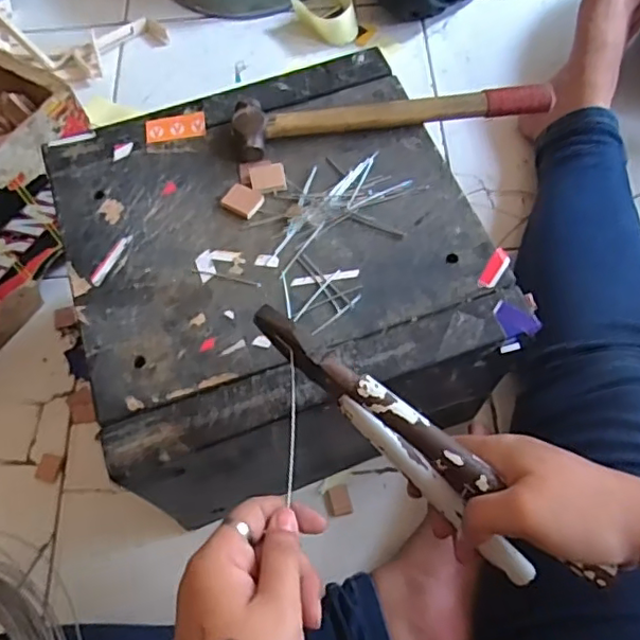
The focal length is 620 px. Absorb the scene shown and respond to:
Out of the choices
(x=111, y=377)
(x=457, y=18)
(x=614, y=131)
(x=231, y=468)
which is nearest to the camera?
(x=111, y=377)

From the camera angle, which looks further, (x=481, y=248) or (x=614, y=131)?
(x=614, y=131)

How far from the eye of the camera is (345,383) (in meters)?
0.337

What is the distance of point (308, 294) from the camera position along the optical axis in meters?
0.407

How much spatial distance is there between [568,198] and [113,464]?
1.527 ft

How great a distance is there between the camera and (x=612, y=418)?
16.95 inches

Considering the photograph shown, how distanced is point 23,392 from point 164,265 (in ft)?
0.949

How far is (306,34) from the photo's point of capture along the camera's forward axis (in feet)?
2.647

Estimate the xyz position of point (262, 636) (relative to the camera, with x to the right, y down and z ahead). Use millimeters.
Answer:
(-24, 131, 256)

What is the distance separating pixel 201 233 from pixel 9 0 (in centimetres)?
67.6

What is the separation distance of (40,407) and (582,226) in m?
0.541

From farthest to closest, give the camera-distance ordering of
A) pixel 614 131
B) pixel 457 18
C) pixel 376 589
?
pixel 457 18 > pixel 614 131 > pixel 376 589

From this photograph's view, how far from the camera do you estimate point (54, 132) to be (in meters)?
0.554

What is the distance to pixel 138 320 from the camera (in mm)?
401

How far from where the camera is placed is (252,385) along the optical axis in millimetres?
380

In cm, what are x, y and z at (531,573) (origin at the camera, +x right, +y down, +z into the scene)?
(12.1, 14.5, 35.3)

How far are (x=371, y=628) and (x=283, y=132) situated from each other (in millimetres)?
369

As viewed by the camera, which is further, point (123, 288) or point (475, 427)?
point (475, 427)

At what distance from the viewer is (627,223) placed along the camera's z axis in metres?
0.571

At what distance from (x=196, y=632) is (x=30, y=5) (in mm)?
917

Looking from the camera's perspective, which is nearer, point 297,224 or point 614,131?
point 297,224

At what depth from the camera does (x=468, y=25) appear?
0.803m

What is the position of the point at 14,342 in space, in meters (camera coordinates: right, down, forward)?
(-0.312, 0.023, 0.629)
